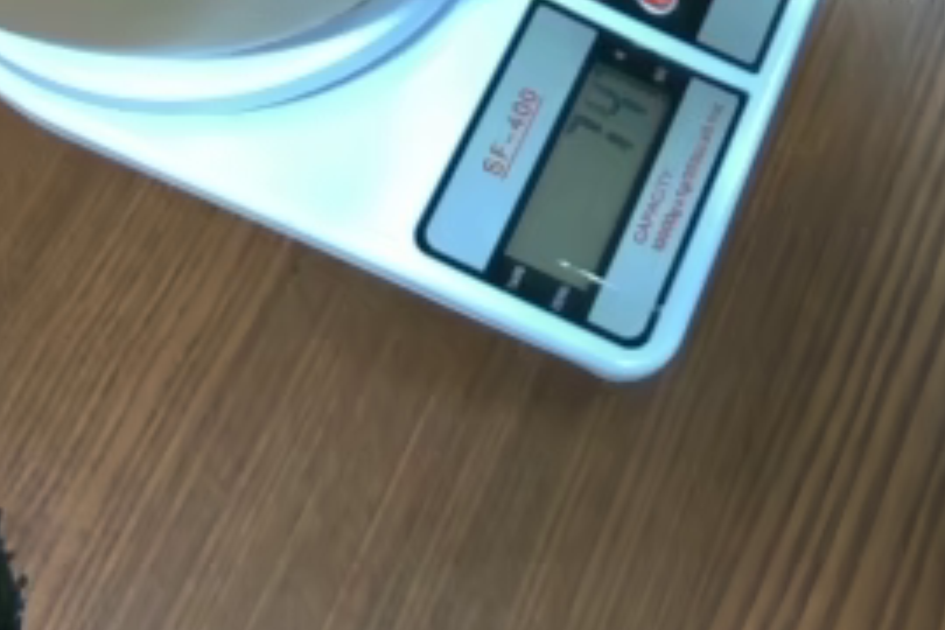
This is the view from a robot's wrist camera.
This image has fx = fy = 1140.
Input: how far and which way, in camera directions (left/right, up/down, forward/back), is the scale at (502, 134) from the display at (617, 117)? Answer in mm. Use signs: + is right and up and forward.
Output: (-26, -4, -6)
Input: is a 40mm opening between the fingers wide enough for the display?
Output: Yes.
